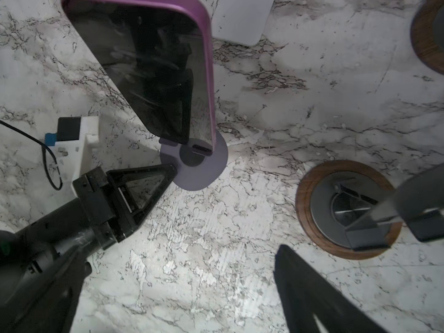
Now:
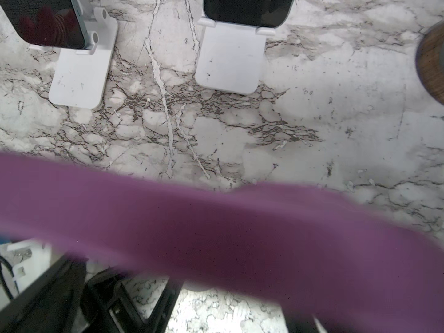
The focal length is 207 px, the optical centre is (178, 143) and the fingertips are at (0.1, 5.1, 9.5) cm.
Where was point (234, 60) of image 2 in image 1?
[243, 15]
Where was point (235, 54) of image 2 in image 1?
[244, 11]
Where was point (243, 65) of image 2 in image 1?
[250, 21]
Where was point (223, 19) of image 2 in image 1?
out of view
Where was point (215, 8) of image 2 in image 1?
out of view
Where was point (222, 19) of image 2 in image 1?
out of view
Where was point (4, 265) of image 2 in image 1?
[51, 154]
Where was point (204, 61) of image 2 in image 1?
[218, 16]
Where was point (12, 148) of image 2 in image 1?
[67, 77]
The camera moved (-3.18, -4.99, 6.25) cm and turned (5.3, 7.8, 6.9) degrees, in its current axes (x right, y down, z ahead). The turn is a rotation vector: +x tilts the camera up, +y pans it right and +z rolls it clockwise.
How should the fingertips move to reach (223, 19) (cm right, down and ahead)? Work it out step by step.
In image 1: out of view, so can't triangulate
Estimated depth ~ 18.3 cm
Right of the camera ~ 4.0 cm
Down from the camera ~ -10.3 cm
From the fingertips = (right, down, depth) - fingertips = (4.0, -10.3, 18.3) - (0.1, 5.1, 9.5) = (3.9, -15.4, 8.8) cm
Would the fingertips close on that exact spot? no
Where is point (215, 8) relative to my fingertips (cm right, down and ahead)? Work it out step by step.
In image 1: out of view, so can't triangulate
Estimated depth ~ 17.9 cm
Right of the camera ~ 3.2 cm
Down from the camera ~ -10.9 cm
From the fingertips = (right, down, depth) - fingertips = (3.2, -10.9, 17.9) - (0.1, 5.1, 9.5) = (3.1, -16.0, 8.4) cm
Would the fingertips close on that exact spot? no
